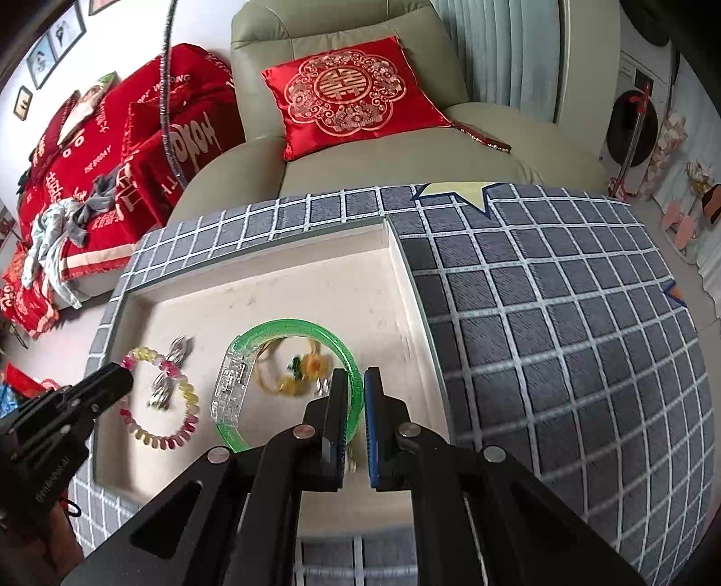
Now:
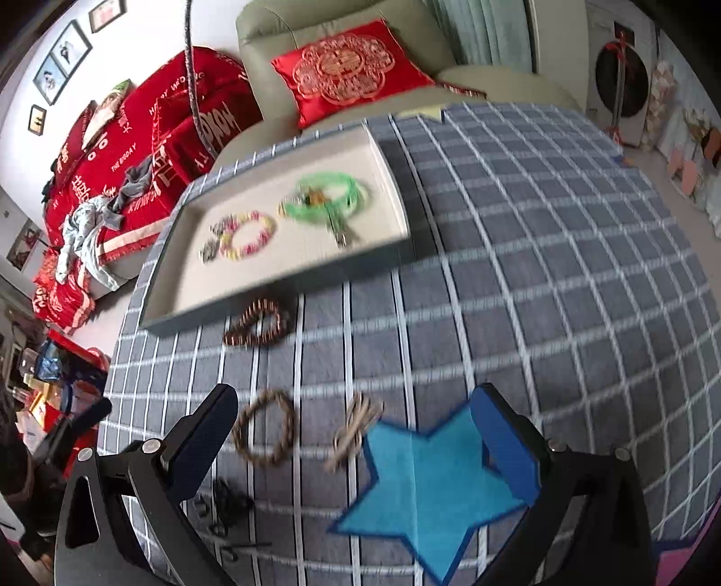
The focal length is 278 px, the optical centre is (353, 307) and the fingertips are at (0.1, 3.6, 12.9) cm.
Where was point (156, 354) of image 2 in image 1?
[103, 494]
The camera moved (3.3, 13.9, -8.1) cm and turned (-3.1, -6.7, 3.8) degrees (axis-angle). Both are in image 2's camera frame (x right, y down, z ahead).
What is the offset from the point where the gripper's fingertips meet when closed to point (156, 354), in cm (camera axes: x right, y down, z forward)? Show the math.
Match in image 1: (103, 494)
Lens distortion: too large to triangulate
Depth by eye ≈ 25.8 cm
Right of the camera ≈ -22.7 cm
Down from the camera ≈ 5.4 cm
Offset = (right, down, depth) - fingertips = (-22.7, 5.4, 25.8) - (0.1, 3.6, 12.9) = (-22.8, 1.8, 12.9) cm
Between the fingers? no
